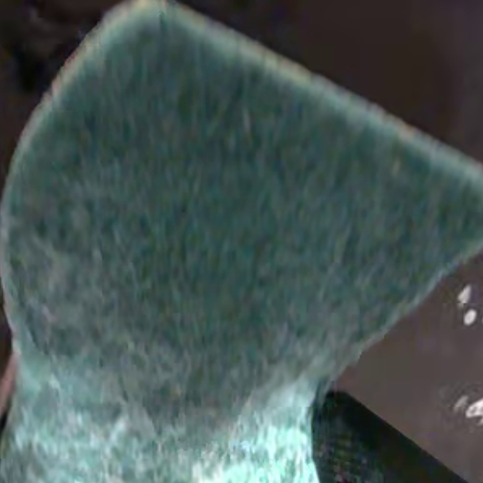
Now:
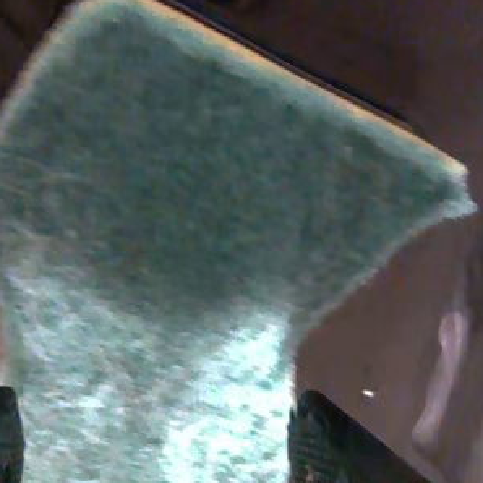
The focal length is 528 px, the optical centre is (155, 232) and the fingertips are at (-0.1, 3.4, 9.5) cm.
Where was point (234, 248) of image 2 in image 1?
[272, 272]
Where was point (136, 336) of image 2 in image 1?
[162, 367]
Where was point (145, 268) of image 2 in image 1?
[175, 292]
